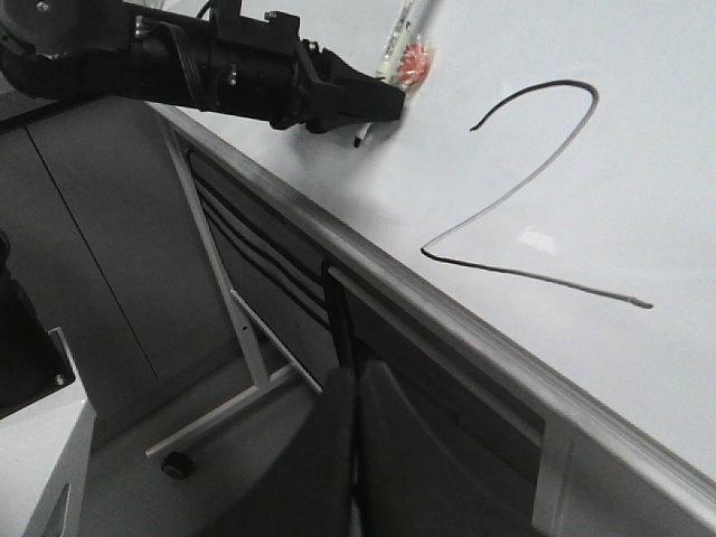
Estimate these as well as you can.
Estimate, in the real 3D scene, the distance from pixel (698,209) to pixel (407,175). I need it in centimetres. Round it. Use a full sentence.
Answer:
The estimated distance from pixel (407,175) to pixel (698,209) is 19 cm.
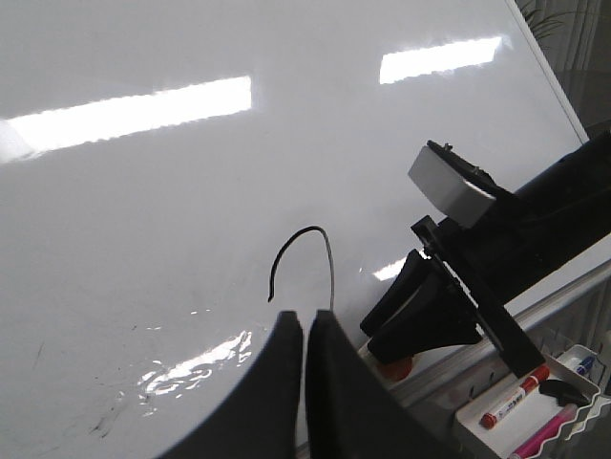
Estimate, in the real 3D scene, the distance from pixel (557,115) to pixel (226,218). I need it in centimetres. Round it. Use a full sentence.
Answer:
The estimated distance from pixel (226,218) to pixel (557,115) is 51 cm.
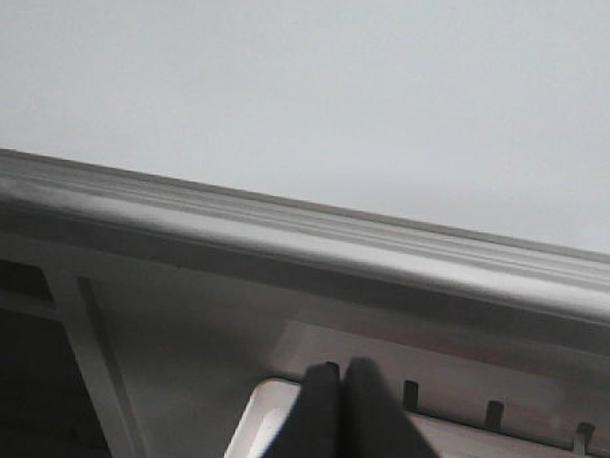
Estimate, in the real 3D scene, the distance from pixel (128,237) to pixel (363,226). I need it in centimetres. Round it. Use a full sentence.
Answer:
The estimated distance from pixel (363,226) to pixel (128,237) is 9 cm.
